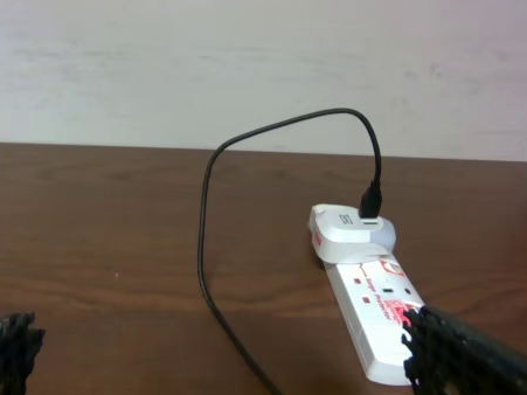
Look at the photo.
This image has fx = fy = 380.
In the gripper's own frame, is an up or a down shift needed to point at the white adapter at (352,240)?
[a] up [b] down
b
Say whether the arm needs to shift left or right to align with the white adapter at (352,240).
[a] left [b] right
b
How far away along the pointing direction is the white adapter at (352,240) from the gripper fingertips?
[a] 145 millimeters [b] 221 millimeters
b
